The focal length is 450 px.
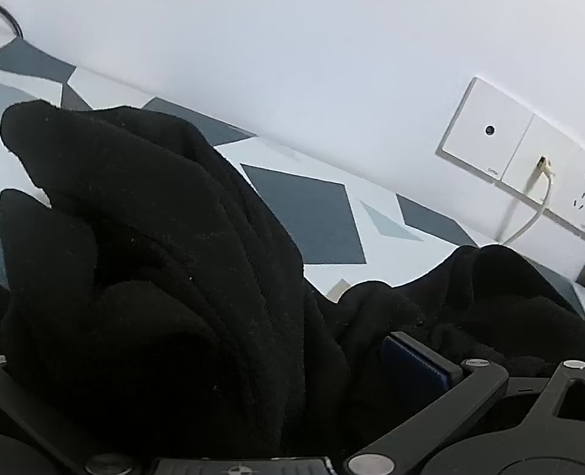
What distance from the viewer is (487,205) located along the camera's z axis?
17.55 inches

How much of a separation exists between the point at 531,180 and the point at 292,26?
29.1 centimetres

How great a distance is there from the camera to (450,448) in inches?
2.54

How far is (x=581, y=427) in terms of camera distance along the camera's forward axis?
64mm

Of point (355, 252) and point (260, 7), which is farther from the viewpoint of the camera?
point (260, 7)

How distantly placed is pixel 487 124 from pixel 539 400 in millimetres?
384

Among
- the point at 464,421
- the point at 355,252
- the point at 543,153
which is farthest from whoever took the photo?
the point at 543,153

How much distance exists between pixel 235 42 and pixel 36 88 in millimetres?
177

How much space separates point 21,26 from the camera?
0.35 metres

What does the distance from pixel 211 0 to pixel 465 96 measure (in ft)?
0.83

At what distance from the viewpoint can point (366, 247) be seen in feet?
0.99

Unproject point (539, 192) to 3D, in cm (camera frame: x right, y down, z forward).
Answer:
(27.2, -4.7, 43.6)

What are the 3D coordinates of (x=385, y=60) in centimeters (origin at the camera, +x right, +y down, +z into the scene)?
(8.7, -16.0, 38.1)

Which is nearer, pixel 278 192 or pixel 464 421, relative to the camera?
pixel 464 421

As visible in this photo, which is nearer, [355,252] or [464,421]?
[464,421]

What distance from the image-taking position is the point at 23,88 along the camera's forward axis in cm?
28.9

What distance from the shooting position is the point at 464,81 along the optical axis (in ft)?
1.27

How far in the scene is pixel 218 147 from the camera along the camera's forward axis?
0.34 meters

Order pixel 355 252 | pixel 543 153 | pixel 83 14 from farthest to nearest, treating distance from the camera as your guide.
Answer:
pixel 543 153
pixel 83 14
pixel 355 252

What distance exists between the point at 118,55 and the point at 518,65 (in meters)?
0.39

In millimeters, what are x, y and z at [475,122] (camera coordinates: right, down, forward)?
(181, -110, 403)

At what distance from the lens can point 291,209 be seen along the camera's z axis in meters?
0.30

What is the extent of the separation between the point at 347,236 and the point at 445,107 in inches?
7.49
